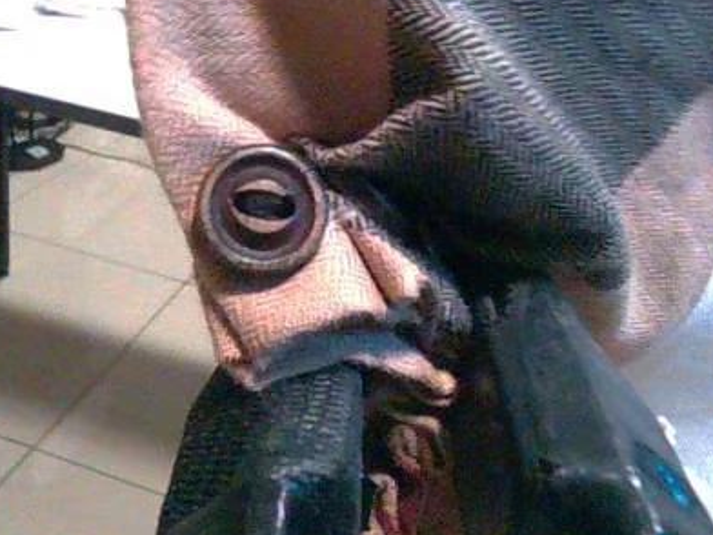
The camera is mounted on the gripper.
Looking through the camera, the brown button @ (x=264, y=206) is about 6.9 centimeters away.
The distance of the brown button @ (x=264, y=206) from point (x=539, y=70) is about 3.6 centimeters.
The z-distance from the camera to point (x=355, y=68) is 7.4 centimeters.
